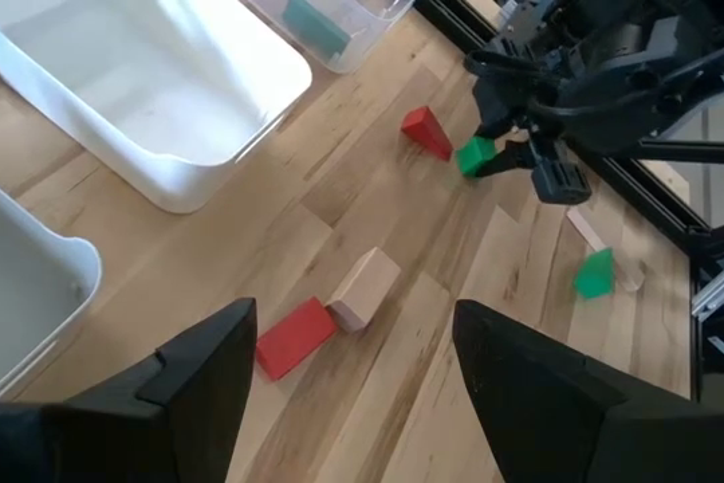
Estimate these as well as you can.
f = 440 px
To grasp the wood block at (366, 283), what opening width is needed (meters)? I'd estimate 0.033 m.
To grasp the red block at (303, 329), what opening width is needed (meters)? I'd estimate 0.030 m.
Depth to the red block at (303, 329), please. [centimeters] It's roughly 31.4 cm from the lens.
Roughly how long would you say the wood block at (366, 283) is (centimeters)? It's 6.6 cm long.
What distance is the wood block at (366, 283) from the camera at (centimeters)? About 33.4 cm from the camera.
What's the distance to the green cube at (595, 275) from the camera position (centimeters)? Roughly 48.2 cm from the viewpoint.
